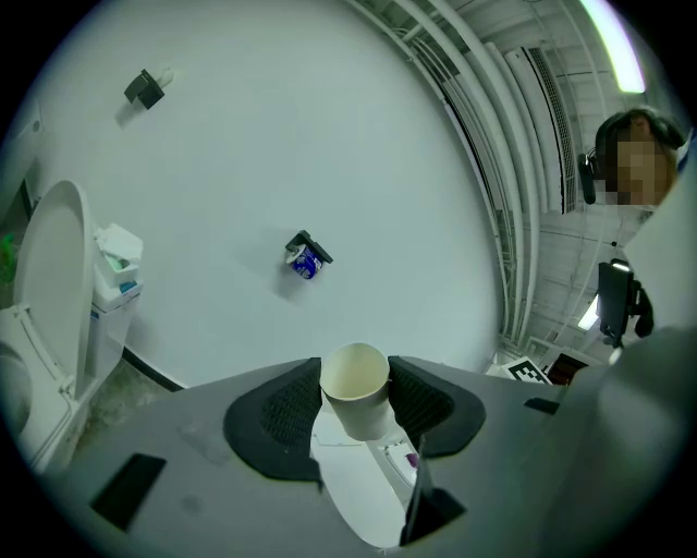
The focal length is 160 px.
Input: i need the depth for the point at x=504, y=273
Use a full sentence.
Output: The distance between the lens and the point at x=504, y=273 is 1649 mm.
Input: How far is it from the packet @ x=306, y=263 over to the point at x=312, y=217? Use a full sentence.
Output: The distance separating the packet @ x=306, y=263 and the point at x=312, y=217 is roughly 225 mm.
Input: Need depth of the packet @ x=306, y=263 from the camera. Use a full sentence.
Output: The distance between the lens and the packet @ x=306, y=263 is 579 mm.
